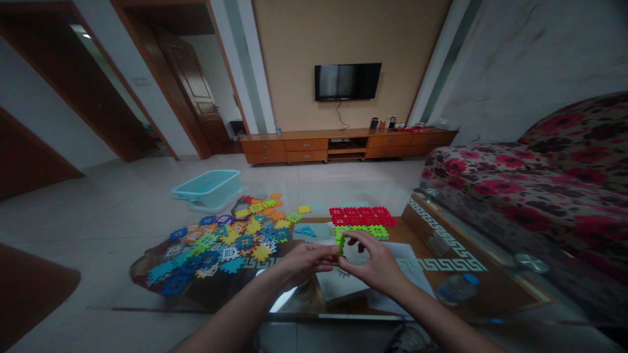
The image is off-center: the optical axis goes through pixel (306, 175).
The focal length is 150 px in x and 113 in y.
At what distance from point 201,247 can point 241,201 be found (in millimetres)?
358

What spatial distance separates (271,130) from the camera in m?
2.080

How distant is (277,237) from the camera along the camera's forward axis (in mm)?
495

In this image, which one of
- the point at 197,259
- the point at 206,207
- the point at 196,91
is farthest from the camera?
the point at 196,91

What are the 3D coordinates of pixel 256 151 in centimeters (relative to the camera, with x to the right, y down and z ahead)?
(-64.0, -40.8, 195.5)

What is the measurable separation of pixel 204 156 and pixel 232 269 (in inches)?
110.64

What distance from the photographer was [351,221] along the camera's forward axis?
54.1 centimetres

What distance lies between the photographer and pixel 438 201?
1116mm

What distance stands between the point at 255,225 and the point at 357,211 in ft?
1.278

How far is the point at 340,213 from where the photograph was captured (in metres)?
0.584

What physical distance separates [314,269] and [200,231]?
0.442 m

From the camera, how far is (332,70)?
3.363 metres

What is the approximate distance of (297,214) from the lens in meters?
0.596

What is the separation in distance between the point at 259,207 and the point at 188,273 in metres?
0.313

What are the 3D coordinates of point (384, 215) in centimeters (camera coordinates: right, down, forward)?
(29.5, 19.5, 56.4)

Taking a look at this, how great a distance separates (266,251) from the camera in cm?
44.7

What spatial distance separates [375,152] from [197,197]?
192.0 centimetres

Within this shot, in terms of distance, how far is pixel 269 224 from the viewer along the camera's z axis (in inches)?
21.62

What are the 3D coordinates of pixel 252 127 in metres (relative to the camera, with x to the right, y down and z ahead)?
(-0.731, -0.878, 2.082)

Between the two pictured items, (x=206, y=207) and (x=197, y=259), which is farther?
(x=206, y=207)

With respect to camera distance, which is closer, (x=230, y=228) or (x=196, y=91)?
(x=230, y=228)

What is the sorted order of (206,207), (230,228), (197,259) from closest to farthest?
(197,259) < (230,228) < (206,207)

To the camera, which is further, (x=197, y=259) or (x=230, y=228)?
(x=230, y=228)
